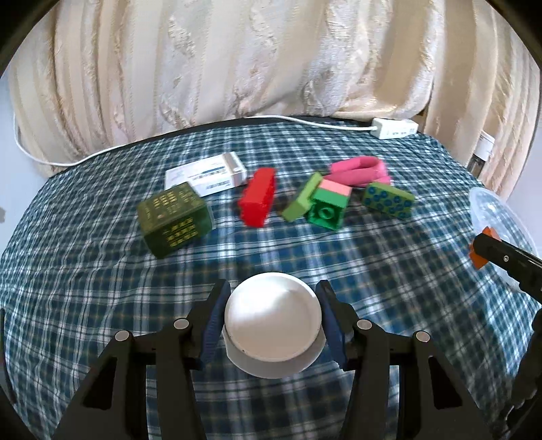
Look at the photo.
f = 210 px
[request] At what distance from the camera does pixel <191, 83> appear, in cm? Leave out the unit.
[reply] 34.5
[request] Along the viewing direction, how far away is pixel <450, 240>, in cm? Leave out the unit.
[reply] 19.3
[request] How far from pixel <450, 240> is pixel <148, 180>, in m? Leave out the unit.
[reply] 0.434
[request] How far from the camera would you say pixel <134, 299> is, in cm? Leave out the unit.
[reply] 14.6
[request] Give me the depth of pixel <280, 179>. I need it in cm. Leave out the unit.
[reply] 26.7
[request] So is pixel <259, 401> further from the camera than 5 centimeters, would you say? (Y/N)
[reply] Y
